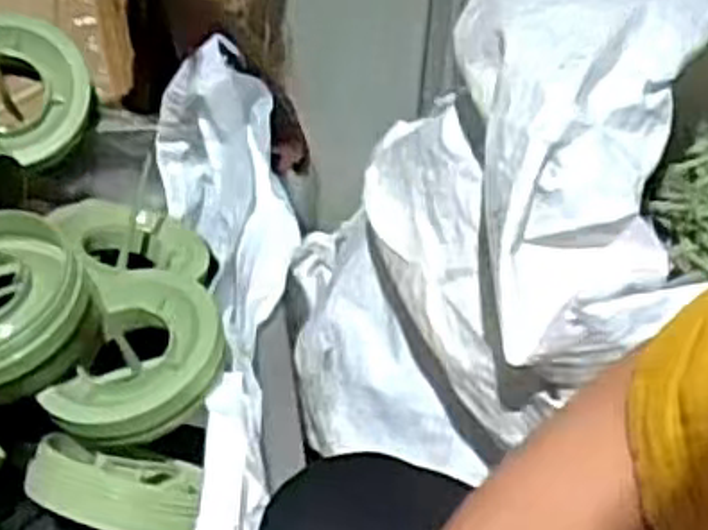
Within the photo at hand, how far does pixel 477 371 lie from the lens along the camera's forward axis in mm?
629

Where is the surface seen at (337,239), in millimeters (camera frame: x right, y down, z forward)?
(-15, -22, 963)

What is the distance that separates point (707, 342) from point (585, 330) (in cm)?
21.5

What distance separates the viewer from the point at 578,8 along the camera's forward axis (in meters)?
0.621

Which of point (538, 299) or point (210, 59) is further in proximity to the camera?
point (210, 59)

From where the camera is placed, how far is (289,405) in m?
0.697

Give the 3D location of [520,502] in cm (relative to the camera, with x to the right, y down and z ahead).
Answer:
(5.4, 7.8, 35.5)

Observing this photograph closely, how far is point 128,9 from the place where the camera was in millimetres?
875

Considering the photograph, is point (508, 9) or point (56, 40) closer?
point (508, 9)

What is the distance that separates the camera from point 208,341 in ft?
2.370

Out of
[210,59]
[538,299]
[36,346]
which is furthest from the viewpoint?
[210,59]

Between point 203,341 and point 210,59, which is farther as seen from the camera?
point 210,59

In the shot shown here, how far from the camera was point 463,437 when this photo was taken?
0.699 meters

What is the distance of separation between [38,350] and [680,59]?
43.5cm

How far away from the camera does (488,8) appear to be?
2.096 feet

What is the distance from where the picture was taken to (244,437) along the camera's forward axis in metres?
0.652

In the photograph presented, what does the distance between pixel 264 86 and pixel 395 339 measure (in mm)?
222

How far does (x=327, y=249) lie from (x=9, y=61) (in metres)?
0.307

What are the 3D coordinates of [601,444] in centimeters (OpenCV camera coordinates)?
(8.0, 5.8, 35.2)

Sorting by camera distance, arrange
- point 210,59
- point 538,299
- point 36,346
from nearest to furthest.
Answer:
point 538,299
point 36,346
point 210,59

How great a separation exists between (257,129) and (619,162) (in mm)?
338

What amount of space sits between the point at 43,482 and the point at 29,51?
0.389 m

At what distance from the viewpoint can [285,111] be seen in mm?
851
